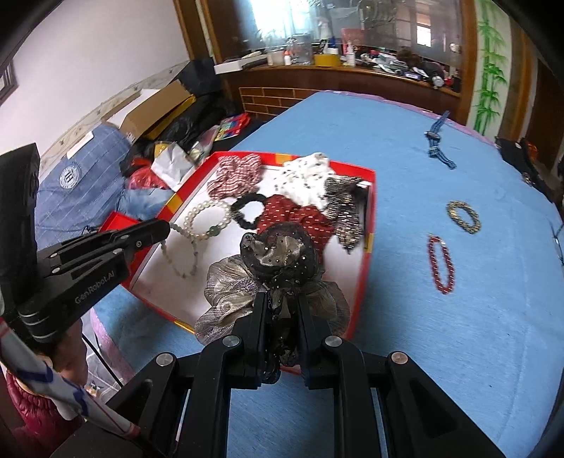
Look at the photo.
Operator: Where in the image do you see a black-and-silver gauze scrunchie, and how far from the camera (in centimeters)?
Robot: <271, 271>, 12.9 cm
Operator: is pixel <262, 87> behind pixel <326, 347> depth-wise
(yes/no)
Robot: yes
